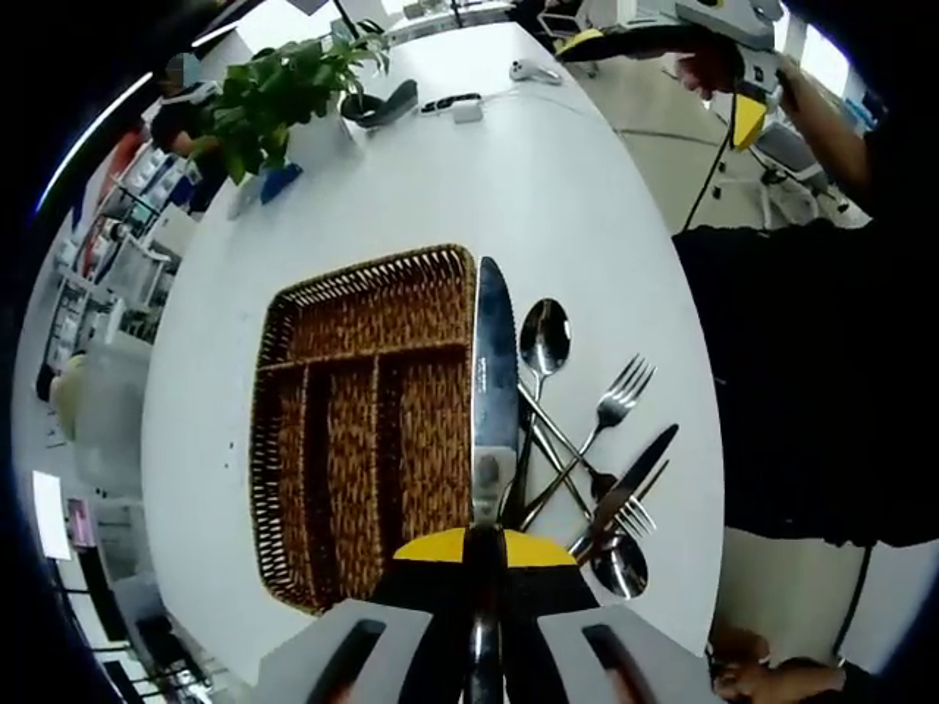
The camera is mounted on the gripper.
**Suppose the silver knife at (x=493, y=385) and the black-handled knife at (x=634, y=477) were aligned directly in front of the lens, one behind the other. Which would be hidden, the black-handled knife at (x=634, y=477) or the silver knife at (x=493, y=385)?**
the black-handled knife

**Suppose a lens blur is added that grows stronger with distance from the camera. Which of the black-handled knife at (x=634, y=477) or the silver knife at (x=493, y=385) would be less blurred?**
the silver knife

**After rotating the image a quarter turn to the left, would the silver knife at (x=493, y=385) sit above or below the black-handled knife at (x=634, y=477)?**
below

